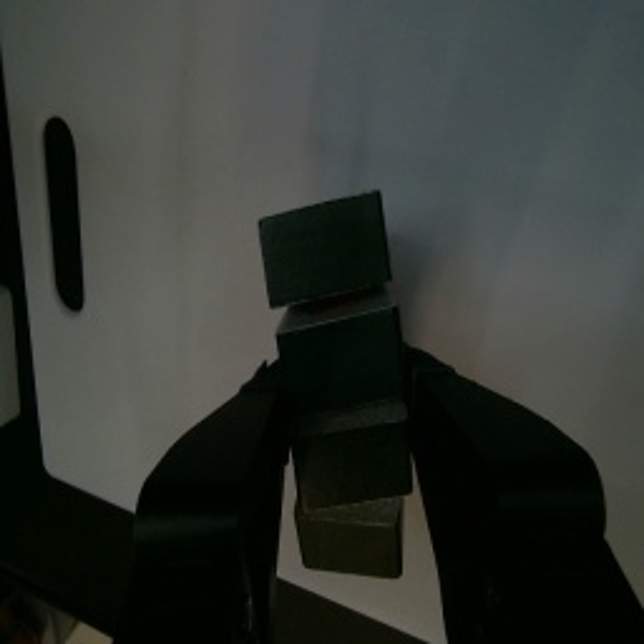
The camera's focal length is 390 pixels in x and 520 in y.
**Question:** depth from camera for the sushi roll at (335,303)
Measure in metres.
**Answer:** 0.117 metres.

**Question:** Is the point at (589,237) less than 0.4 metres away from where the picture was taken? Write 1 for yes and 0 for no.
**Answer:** 1

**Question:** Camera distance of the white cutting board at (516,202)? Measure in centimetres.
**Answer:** 16.3 centimetres.

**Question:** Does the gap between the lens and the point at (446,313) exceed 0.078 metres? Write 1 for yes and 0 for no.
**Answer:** 1

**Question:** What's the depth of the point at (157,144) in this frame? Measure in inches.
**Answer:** 8.2 inches.

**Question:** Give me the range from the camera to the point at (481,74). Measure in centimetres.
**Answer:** 15.6 centimetres.

